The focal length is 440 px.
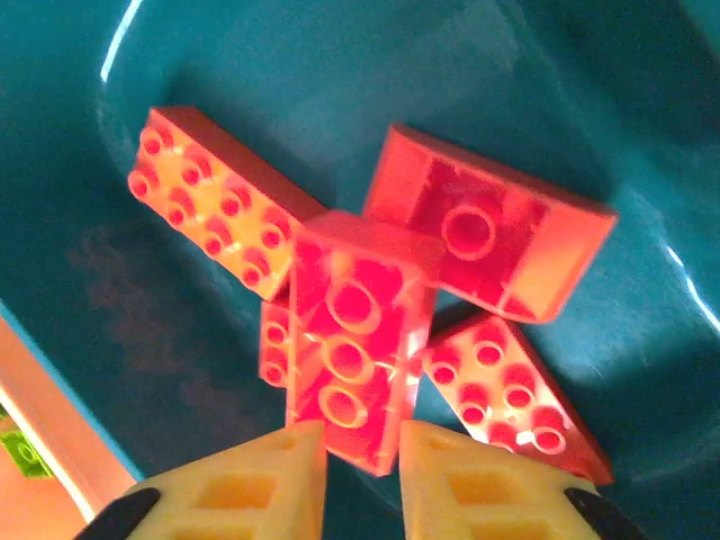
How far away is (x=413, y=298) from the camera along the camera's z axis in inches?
3.66

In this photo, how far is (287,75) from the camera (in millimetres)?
135

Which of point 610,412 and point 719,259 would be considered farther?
point 610,412

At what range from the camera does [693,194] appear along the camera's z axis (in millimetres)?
99

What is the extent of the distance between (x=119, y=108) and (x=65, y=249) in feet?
0.18

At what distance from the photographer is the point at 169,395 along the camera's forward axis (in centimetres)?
14.6

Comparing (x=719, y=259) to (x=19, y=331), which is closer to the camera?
(x=719, y=259)

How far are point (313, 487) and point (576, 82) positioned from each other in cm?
10.8

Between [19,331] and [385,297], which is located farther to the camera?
[19,331]

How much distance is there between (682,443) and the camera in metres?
0.13

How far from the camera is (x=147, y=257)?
0.16 metres

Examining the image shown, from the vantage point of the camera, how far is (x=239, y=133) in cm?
14.8

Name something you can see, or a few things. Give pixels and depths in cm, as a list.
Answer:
- orange lego (354, 338): 10.3 cm

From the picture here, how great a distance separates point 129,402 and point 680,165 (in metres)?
0.16

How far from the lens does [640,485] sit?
0.433ft

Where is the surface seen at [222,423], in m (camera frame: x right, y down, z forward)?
(-0.048, 0.052, 0.154)

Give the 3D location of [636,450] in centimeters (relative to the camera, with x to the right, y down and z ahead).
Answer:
(8.5, 5.4, 13.4)

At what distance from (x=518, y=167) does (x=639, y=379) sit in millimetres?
71
